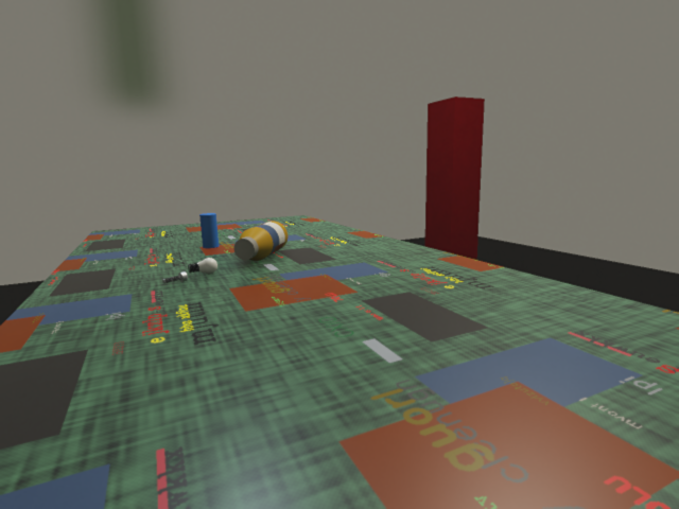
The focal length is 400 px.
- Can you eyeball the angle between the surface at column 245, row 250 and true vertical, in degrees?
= 0
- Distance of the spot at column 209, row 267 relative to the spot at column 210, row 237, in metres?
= 0.194
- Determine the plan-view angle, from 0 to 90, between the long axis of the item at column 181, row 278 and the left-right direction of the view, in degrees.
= 50
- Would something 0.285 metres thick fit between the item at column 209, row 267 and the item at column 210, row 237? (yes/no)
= no
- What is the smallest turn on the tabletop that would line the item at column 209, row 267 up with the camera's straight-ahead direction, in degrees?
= 61
